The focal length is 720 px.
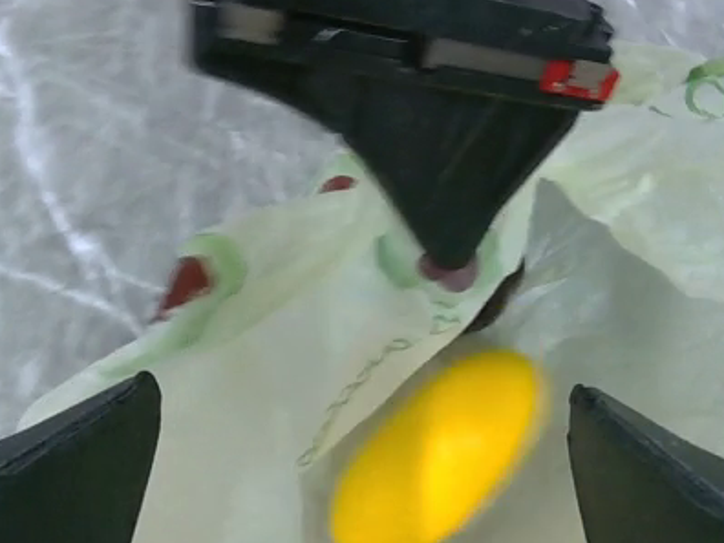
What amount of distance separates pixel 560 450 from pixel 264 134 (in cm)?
23.7

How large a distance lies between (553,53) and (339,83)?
1.97 inches

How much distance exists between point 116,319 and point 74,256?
1.72 inches

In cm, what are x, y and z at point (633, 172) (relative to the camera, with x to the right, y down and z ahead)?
(8.6, -3.1, 22.5)

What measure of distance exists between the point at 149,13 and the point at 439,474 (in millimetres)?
314

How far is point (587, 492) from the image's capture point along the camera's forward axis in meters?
0.130

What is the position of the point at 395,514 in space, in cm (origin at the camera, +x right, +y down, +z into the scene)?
(1.5, 10.8, 31.3)

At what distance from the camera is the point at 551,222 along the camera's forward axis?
389mm

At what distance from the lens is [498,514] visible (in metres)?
0.359

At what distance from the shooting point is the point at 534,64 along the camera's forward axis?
0.164 m

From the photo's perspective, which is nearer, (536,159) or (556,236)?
(536,159)

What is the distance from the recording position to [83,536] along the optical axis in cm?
11.3

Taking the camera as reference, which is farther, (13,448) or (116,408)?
(116,408)

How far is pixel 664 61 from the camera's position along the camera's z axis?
17.9 cm

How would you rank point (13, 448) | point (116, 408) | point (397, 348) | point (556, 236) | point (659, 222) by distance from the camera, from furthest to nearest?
1. point (556, 236)
2. point (397, 348)
3. point (659, 222)
4. point (116, 408)
5. point (13, 448)

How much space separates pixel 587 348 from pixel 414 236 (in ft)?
0.612

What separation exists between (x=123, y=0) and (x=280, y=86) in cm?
31.4

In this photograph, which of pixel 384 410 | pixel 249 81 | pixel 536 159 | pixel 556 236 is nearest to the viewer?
pixel 249 81

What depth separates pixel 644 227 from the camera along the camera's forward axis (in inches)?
9.10

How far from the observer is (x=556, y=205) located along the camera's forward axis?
1.278ft

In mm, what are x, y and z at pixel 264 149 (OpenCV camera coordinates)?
(-55, -68, 410)

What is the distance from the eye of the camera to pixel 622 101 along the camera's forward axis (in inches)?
7.42

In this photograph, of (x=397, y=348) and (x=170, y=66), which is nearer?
(x=397, y=348)
